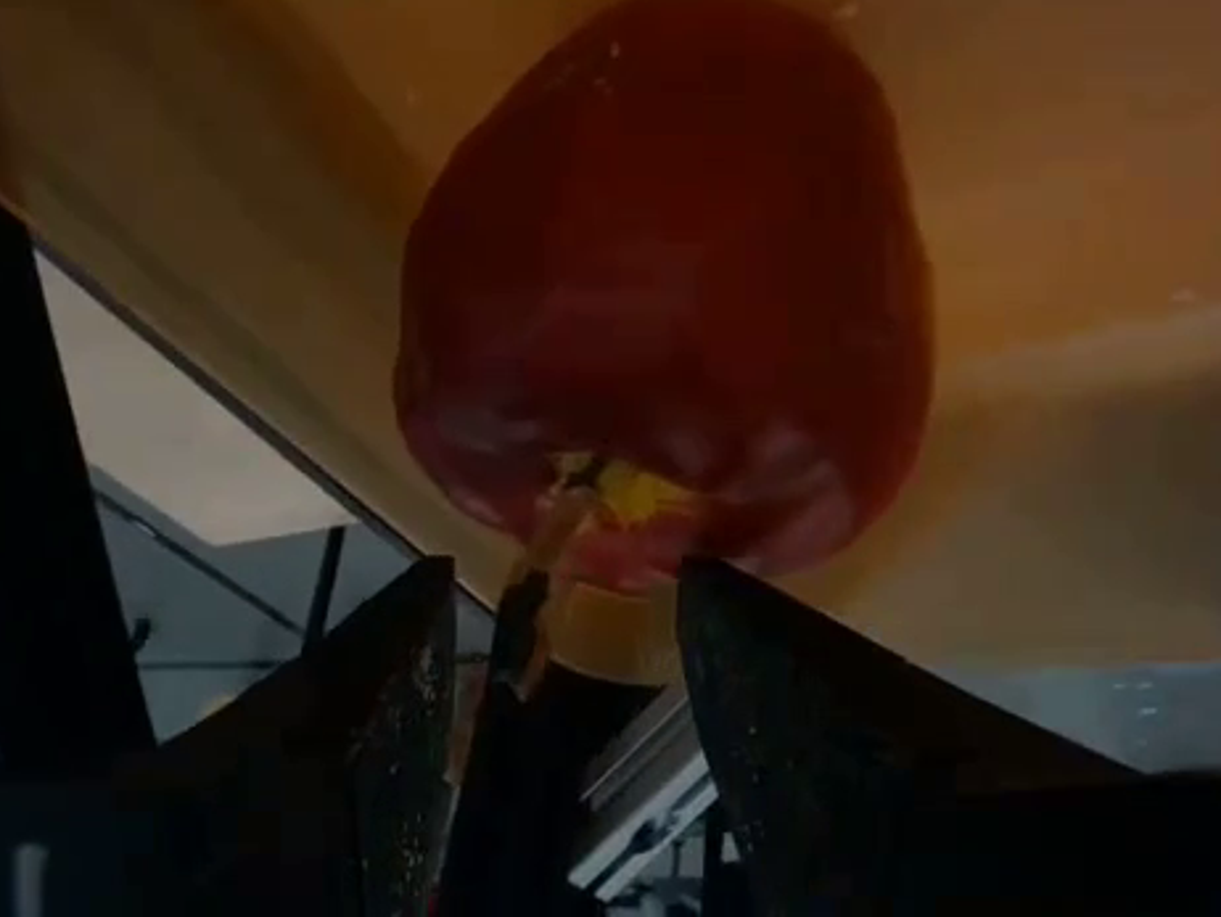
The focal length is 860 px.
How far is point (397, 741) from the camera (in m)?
0.07
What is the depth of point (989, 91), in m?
0.13
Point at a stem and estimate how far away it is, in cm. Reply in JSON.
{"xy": [532, 587], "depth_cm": 10.4}
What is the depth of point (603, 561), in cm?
11.3
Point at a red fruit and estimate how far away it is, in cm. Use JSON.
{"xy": [664, 284], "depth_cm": 8.9}
